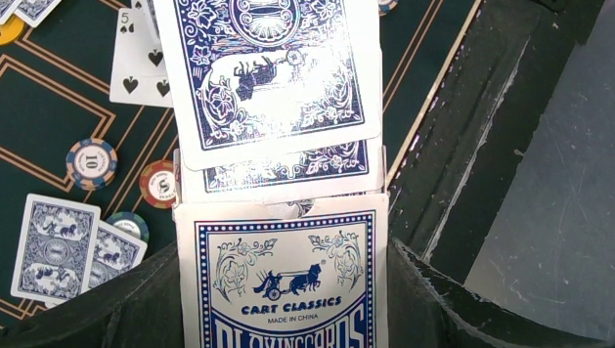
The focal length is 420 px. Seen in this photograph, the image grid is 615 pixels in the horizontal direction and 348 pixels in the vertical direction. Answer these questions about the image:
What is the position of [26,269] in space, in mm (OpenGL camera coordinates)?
(-235, -80, -352)

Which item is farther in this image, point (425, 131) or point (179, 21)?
point (425, 131)

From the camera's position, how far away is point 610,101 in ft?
1.478

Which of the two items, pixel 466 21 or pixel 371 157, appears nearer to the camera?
pixel 371 157

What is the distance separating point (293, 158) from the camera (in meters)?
0.125

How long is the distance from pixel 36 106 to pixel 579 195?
535 millimetres

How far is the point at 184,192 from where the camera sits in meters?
0.118

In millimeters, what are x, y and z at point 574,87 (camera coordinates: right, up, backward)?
(288, 93, -445)

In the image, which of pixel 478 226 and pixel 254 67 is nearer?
pixel 254 67

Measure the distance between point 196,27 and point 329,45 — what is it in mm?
39

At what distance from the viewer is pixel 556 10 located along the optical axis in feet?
1.457

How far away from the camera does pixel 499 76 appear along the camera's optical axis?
0.434 m

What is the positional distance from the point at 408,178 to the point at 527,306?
0.179 m

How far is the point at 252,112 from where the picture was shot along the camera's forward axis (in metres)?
0.121

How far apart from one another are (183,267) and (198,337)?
53mm

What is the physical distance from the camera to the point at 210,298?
0.117 meters

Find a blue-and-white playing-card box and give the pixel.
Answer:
(284, 313)

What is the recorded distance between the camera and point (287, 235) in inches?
4.76
